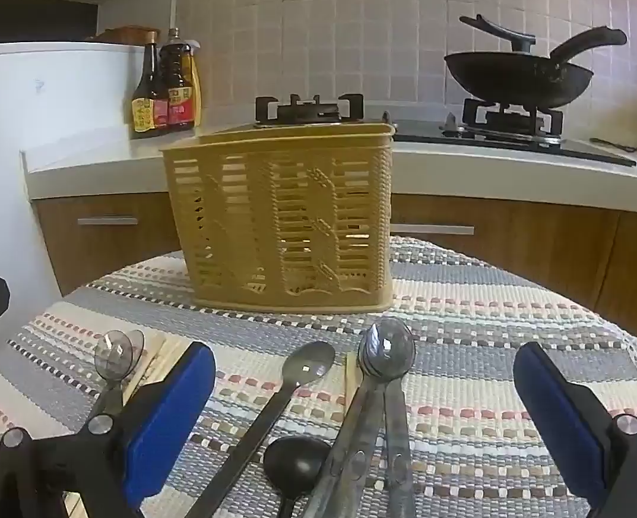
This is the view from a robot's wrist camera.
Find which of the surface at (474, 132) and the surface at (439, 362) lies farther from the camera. the surface at (474, 132)
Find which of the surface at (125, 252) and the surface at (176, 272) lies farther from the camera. the surface at (125, 252)
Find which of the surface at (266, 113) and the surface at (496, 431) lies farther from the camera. the surface at (266, 113)
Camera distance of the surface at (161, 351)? 274 mm
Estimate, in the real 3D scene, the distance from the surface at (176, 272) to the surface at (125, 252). 226 mm
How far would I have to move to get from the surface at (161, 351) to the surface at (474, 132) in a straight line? 608 mm
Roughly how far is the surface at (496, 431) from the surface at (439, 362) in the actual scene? 70 mm
